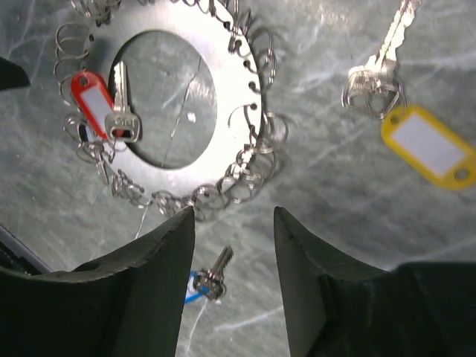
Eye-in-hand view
Quick one: fingertip distance to the thin silvery key at pixel [374, 83]?
A. 31.4 centimetres B. 17.1 centimetres C. 58.0 centimetres D. 9.2 centimetres

D

Say whether the arm needs to shift left or right to align with the yellow-tagged key at pixel [440, 155].
A. right B. left

A

What distance is the yellow-tagged key at pixel [440, 155] from the camera at?
A. 38.7 centimetres B. 13.3 centimetres C. 22.7 centimetres D. 7.8 centimetres

B

